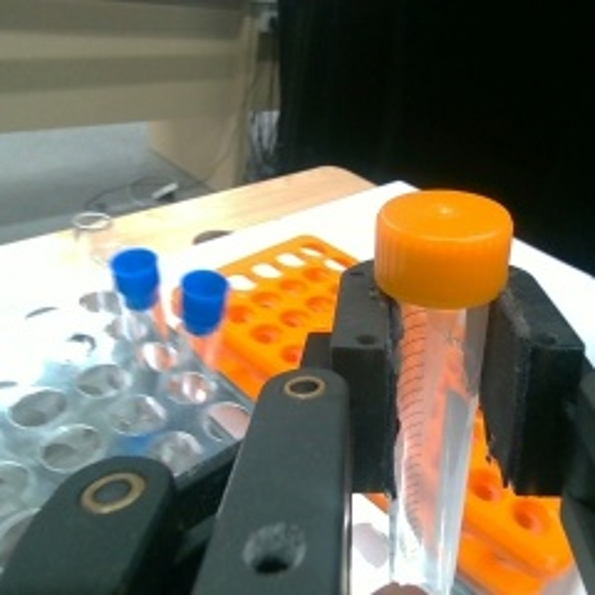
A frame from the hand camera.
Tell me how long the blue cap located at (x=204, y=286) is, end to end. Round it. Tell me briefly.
Estimated 2 centimeters.
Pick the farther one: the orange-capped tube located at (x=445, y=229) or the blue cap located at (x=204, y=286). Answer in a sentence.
I think the blue cap.
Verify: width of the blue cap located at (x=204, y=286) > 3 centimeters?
No.
